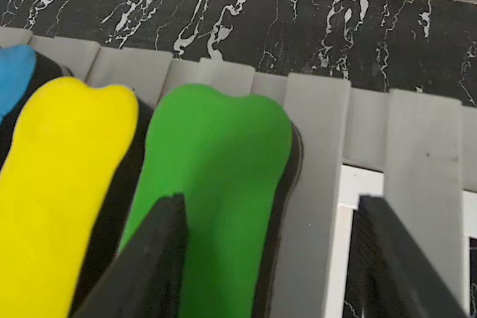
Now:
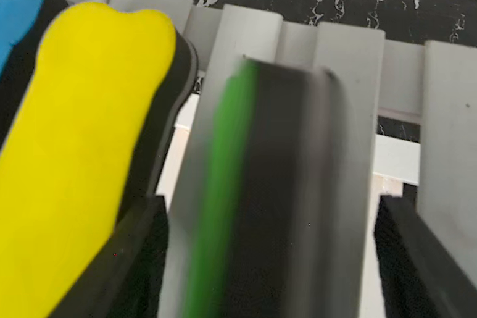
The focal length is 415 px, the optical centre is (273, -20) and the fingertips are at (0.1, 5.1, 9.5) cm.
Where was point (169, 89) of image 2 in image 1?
[131, 164]
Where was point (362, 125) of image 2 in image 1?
[325, 175]
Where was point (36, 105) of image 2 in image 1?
[10, 182]
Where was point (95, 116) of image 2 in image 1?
[60, 193]
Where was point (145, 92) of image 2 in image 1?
[107, 169]
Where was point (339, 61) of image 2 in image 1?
[305, 112]
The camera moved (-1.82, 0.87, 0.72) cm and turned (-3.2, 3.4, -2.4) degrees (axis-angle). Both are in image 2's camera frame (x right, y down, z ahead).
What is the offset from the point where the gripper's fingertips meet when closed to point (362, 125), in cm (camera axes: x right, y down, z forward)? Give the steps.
Same point in image 1: (325, 175)
Lens distortion: small
With the camera's turn undone = (325, 175) rotated by (3.2, -3.4, 2.4) degrees = (292, 148)
Shift in x = 292 - 362 = -70 px
Pixels from centre = 292 - 273 = 19 px
Depth = (focal length × move right - pixels from centre × move ahead) / shift = (415 × (-1.82) - 19 × 0.72) / (-70) = (-755.3 - 13.68) / (-70) = -768.98 / (-70) = 11.0 cm
Right of the camera ≈ 2.4 cm
Down from the camera ≈ 3.6 cm
From the fingertips = (right, down, depth) - fingertips = (2.4, 3.6, 11.0) - (0.1, 5.1, 9.5) = (2.3, -1.5, 1.5) cm
Between the fingers? no
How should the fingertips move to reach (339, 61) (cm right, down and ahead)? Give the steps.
Same point in image 1: (305, 112)
Lens distortion: small
With the camera's turn undone = (305, 112) rotated by (3.2, -3.4, 2.4) degrees = (275, 87)
Shift in x = 275 - 339 = -64 px
Pixels from centre = 275 - 273 = 2 px
Depth = (focal length × move right - pixels from centre × move ahead) / shift = (415 × (-1.82) - 2 × 0.72) / (-64) = (-755.3 - 1.44) / (-64) = -756.74 / (-64) = 11.8 cm
Right of the camera ≈ 1.9 cm
Down from the camera ≈ 2.1 cm
From the fingertips = (right, down, depth) - fingertips = (1.9, 2.1, 11.8) - (0.1, 5.1, 9.5) = (1.8, -3.0, 2.3) cm
Between the fingers? no
